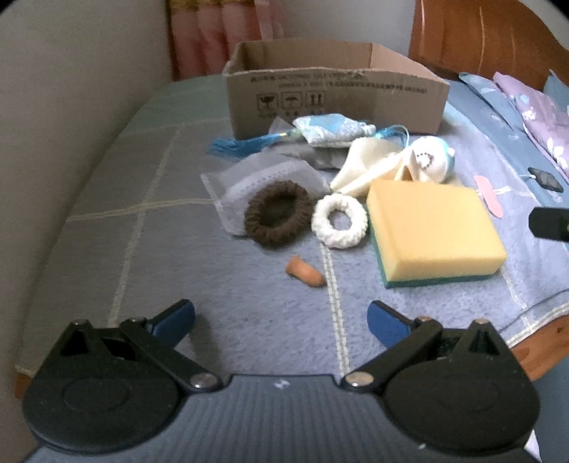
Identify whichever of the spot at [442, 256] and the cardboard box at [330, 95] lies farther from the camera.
The cardboard box at [330, 95]
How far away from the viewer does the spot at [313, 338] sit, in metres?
0.143 m
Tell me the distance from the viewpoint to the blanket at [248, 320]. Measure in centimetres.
15.0 cm
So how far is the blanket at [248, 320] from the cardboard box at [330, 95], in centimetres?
22.2 cm
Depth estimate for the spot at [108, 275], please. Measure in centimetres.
16.9 cm
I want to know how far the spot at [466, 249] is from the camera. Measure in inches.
5.6 in
